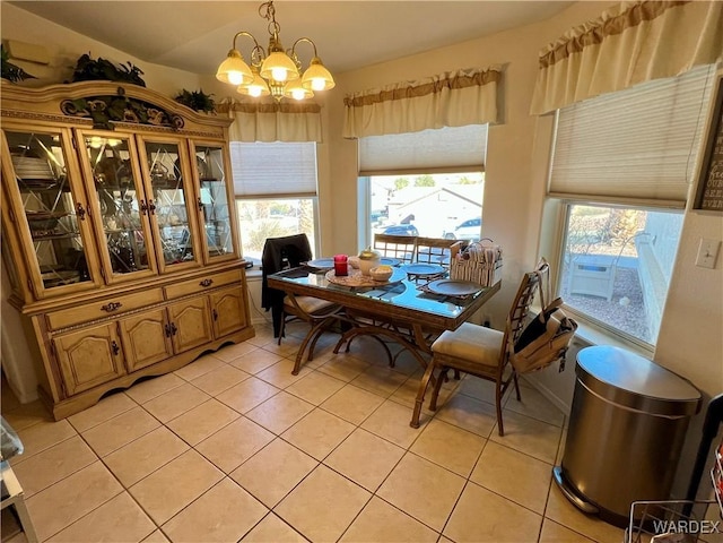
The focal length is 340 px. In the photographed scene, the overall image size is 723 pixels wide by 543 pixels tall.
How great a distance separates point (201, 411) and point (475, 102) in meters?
2.88

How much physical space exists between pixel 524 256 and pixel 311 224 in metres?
2.11

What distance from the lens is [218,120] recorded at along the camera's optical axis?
274 cm

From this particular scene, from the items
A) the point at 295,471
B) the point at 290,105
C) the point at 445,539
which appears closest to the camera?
the point at 445,539

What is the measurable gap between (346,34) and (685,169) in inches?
85.2

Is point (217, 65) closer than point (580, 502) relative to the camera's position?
No

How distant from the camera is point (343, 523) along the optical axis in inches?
58.1

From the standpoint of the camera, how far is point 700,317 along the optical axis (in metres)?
1.37

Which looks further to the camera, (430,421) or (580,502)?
(430,421)

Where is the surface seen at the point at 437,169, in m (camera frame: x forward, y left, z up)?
(2.87, -0.65, 0.88)

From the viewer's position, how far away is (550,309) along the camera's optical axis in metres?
1.72

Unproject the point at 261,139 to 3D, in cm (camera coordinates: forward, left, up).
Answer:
(315, 94, 124)

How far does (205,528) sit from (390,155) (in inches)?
114

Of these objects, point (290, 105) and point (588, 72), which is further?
point (290, 105)

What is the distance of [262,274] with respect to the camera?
3.35 metres

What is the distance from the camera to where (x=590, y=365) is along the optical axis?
147cm

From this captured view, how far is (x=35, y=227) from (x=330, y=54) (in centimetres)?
238

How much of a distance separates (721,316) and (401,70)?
2.63 meters

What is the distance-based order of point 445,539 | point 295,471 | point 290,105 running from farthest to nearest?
point 290,105
point 295,471
point 445,539

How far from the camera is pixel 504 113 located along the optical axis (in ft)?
8.02

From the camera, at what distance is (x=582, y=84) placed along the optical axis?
1820 mm

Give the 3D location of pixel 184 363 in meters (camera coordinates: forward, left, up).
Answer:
(2.76, 1.45, -0.76)

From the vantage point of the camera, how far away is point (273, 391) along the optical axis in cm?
242
